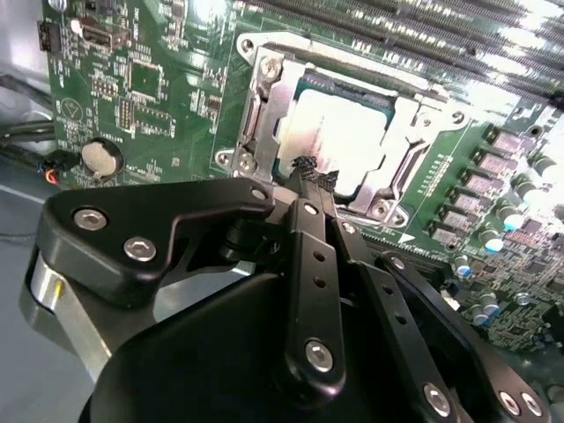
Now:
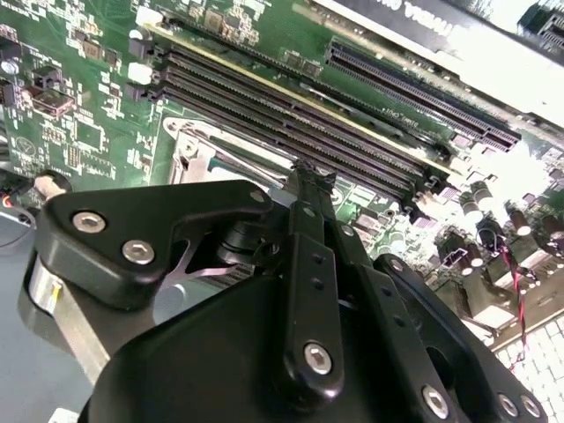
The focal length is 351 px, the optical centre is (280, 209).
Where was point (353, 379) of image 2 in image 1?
on the gripper
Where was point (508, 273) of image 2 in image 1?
out of view
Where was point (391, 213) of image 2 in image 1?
[537, 131]
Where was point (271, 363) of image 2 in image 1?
on the gripper
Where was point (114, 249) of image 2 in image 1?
on the gripper
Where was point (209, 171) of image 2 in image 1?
[295, 99]
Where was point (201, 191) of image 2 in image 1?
on the gripper
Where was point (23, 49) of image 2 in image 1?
out of view
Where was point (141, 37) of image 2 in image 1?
out of view
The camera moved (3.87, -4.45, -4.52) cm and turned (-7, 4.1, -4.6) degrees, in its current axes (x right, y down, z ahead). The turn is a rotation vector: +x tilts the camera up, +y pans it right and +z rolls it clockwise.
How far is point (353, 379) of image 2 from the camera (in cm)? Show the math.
Match in image 1: it moves with the camera, so can't triangulate
Estimated depth: about 7.0 cm
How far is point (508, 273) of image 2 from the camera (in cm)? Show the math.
Match in image 1: out of view, so can't triangulate
Estimated depth: about 18.4 cm
